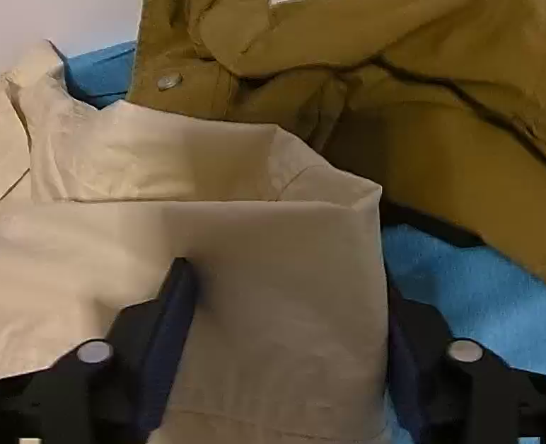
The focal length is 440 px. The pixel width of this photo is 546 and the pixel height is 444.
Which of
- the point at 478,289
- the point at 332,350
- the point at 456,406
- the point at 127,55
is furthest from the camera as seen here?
the point at 127,55

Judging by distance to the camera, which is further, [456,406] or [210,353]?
[210,353]

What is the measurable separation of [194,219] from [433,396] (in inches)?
2.69

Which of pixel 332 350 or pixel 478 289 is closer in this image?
pixel 332 350

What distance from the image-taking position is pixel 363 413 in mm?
102

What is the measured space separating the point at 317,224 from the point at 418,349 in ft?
0.11

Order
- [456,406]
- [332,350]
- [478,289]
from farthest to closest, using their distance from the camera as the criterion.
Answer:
1. [478,289]
2. [332,350]
3. [456,406]

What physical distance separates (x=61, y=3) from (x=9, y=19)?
53 millimetres

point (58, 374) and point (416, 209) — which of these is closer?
point (58, 374)

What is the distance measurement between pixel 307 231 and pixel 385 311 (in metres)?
0.03

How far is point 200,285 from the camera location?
0.368 feet

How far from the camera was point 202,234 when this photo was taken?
108mm

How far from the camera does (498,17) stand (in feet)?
0.46

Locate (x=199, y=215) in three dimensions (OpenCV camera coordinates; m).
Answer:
(-0.018, -0.001, 0.106)

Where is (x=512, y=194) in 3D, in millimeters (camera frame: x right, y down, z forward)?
(91, -8, 148)

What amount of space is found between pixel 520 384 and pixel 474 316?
85mm

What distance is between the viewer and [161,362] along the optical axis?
0.273ft

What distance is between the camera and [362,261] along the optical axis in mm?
94

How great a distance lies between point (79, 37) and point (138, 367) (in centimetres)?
29.6

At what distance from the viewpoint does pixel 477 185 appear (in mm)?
152

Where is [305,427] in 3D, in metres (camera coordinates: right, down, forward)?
(0.009, 0.055, 0.108)

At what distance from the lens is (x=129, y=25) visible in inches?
11.05

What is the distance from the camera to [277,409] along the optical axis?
0.363 feet
